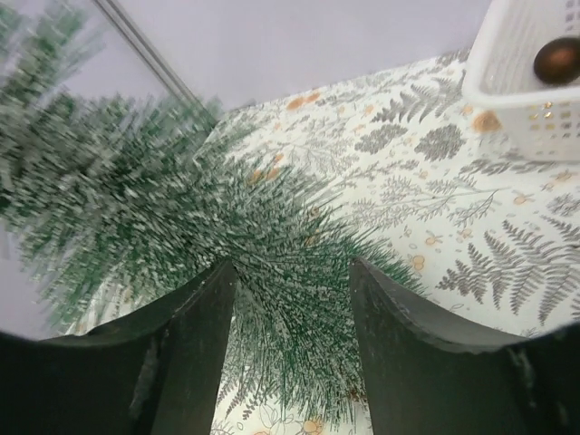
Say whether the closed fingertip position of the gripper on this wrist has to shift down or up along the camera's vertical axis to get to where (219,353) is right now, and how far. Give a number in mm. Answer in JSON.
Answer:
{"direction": "down", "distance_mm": 27}

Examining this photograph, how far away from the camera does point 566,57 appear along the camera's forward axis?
356mm

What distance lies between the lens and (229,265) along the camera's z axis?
143 mm

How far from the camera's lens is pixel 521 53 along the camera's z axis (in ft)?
1.227

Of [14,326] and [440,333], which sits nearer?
[440,333]

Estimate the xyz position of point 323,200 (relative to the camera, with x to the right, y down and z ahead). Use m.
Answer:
(0.039, -0.028, 0.474)

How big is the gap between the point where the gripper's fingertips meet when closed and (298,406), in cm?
21.7

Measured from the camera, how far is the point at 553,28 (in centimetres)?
42.4

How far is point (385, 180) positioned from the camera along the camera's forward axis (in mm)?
438

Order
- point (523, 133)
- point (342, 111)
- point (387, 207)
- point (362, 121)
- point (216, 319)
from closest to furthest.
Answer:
point (216, 319)
point (523, 133)
point (387, 207)
point (362, 121)
point (342, 111)

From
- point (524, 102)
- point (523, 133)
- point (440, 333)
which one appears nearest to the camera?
point (440, 333)

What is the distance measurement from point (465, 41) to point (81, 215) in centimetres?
57.8

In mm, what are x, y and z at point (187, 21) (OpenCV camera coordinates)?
(-209, -392, 689)

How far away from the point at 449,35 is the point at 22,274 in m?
0.812

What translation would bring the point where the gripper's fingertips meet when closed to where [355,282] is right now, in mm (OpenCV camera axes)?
(26, 4, -13)

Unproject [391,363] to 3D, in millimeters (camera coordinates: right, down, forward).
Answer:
(24, 35, 87)

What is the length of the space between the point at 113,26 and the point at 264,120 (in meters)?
0.374

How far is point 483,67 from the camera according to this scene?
0.317 meters

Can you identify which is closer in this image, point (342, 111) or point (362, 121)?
point (362, 121)

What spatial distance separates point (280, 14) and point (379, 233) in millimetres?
439

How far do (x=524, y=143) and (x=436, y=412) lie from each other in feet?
1.084

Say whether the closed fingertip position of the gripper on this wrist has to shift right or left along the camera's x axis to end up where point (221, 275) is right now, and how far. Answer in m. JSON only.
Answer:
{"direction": "left", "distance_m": 0.024}

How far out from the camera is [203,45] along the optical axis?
0.724 metres

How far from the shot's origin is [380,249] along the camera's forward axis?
14.82 inches

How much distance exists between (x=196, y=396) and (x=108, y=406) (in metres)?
0.042

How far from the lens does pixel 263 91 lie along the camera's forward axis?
0.763 m
